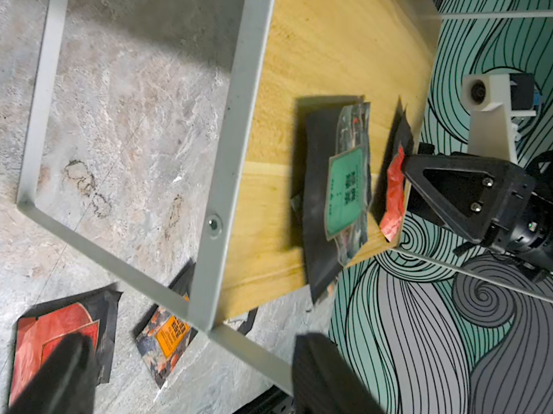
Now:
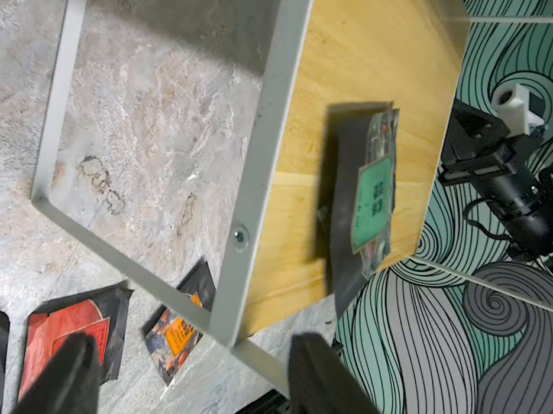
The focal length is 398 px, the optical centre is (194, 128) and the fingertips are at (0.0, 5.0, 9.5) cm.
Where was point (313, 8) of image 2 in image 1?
[275, 5]
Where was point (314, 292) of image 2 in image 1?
[293, 279]
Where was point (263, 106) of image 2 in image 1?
[232, 99]
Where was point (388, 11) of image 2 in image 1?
[353, 8]
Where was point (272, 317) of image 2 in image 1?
[249, 302]
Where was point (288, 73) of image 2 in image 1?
[253, 66]
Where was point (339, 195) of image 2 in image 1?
[310, 184]
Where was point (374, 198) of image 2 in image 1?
[347, 187]
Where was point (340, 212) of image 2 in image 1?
[312, 200]
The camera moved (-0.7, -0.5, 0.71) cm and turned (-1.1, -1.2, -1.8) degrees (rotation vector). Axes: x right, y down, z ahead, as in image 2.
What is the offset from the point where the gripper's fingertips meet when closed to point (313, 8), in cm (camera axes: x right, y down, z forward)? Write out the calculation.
Same point in image 1: (275, 5)
Lens distortion: small
With the camera's turn undone = (275, 5) rotated by (1.1, 1.2, 1.8) degrees = (288, -1)
Disparity in x = 288 - 313 = -25 px
Pixels from centre = 288 - 194 = 94 px
Depth = (focal length * move right - pixels from centre * move ahead) / disparity = (398 * (-0.7) - 94 * 0.71) / (-25) = (-278.6 - 66.74) / (-25) = -345.34 / (-25) = 13.8 cm
Right of the camera ~ 4.1 cm
Down from the camera ~ -3.9 cm
Offset = (right, down, depth) - fingertips = (4.1, -3.9, 13.8) - (0.0, 5.0, 9.5) = (4.1, -8.9, 4.3) cm
Is that point where the fingertips would close? no
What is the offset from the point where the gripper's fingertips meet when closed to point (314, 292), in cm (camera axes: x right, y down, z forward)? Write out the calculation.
Same point in image 1: (293, 279)
Lens distortion: small
With the camera's turn undone = (293, 279) rotated by (1.1, 1.2, 1.8) degrees = (296, 274)
Disparity in x = 296 - 314 = -18 px
Pixels from centre = 296 - 194 = 102 px
Depth = (focal length * move right - pixels from centre * move ahead) / disparity = (398 * (-0.7) - 102 * 0.71) / (-18) = (-278.6 - 72.42) / (-18) = -351.02 / (-18) = 19.5 cm
Right of the camera ~ 5.9 cm
Down from the camera ~ 7.5 cm
Offset = (right, down, depth) - fingertips = (5.9, 7.5, 19.5) - (0.0, 5.0, 9.5) = (5.9, 2.5, 10.0) cm
Is that point where the fingertips would close? no
